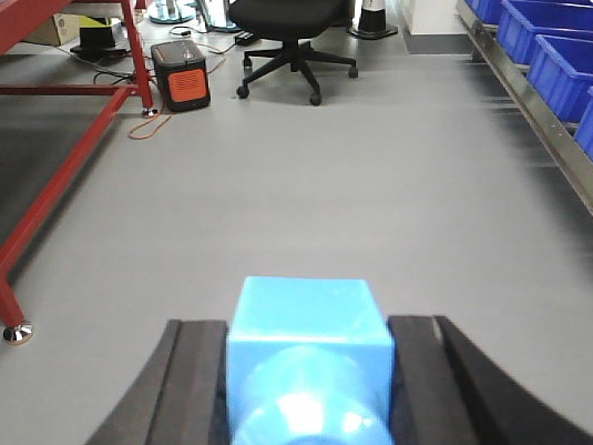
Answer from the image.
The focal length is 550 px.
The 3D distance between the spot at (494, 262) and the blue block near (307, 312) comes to 1.75 m.
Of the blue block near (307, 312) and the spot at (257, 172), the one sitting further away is the spot at (257, 172).
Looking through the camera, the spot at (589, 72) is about 1.91 m away.
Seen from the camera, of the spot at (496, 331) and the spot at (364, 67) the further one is the spot at (364, 67).
